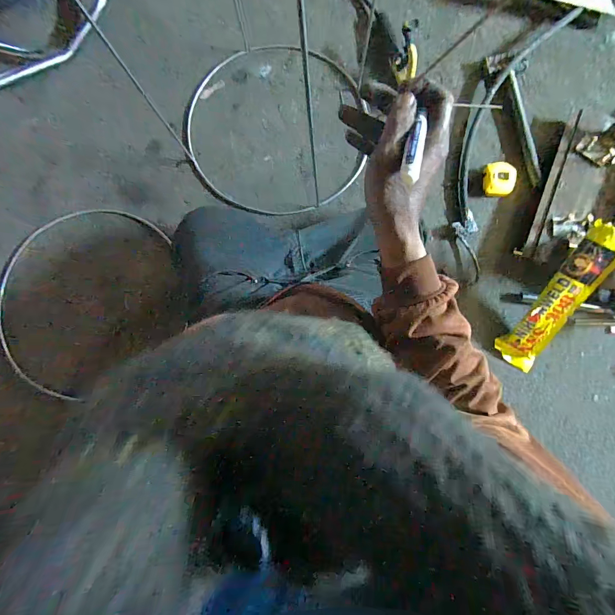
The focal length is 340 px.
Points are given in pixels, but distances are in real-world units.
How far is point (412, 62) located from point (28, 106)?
0.921 metres

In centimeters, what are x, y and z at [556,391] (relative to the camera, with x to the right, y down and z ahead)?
(55.0, 18.2, 72.1)

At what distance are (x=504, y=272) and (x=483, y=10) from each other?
63.5cm

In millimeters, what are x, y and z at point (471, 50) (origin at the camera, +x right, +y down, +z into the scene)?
(382, -599, 757)

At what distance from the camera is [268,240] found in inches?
24.09

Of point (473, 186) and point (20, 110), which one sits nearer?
point (473, 186)

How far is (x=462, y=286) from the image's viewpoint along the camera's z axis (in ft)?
2.460

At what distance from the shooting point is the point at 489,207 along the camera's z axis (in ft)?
2.455

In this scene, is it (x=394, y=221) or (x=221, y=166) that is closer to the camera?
(x=394, y=221)

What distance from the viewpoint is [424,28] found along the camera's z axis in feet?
2.583

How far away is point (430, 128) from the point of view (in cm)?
28.9

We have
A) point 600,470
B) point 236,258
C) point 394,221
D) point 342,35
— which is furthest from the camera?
point 342,35

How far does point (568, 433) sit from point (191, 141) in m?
1.066

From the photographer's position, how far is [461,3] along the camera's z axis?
2.587 feet

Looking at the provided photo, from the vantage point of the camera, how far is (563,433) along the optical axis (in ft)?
2.345

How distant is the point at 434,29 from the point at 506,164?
0.375m

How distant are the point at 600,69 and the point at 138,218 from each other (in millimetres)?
1148

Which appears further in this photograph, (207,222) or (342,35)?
(342,35)

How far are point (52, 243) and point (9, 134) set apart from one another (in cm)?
32.1

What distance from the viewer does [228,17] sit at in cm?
89.2

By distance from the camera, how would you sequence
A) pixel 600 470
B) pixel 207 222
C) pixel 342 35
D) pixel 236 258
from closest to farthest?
1. pixel 236 258
2. pixel 207 222
3. pixel 600 470
4. pixel 342 35

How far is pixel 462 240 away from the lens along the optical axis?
74.5cm

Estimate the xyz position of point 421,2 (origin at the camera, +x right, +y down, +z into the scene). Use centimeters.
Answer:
(28.0, -74.6, 80.1)
